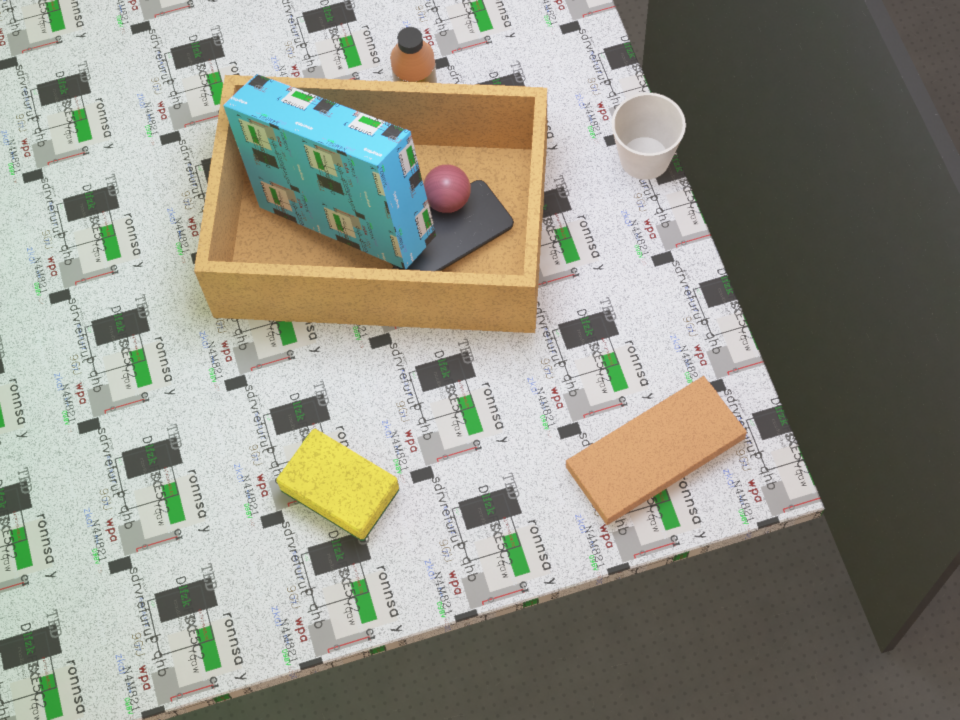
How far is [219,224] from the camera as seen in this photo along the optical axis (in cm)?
189.2

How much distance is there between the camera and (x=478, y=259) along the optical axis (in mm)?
1963

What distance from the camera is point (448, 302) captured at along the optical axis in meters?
1.865

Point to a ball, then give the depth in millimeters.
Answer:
[447, 188], 1914 millimeters

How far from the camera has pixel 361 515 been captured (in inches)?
70.97

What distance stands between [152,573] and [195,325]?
0.995 ft

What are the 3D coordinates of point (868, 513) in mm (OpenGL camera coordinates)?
(593, -234, -2520)

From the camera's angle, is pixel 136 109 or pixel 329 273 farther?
pixel 136 109

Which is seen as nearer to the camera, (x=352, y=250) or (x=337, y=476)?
(x=337, y=476)

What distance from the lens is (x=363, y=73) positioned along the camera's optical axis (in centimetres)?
208.0

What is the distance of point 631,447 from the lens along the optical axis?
1837 millimetres

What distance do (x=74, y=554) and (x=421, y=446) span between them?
403 millimetres

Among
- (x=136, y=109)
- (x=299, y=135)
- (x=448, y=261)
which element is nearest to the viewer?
(x=299, y=135)

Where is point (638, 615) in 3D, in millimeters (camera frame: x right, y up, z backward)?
(260, -419, -2710)

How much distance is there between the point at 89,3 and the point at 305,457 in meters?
0.718

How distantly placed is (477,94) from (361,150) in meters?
0.204

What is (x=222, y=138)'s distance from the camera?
190.7 cm

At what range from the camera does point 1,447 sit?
188.8cm

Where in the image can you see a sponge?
(338,484)
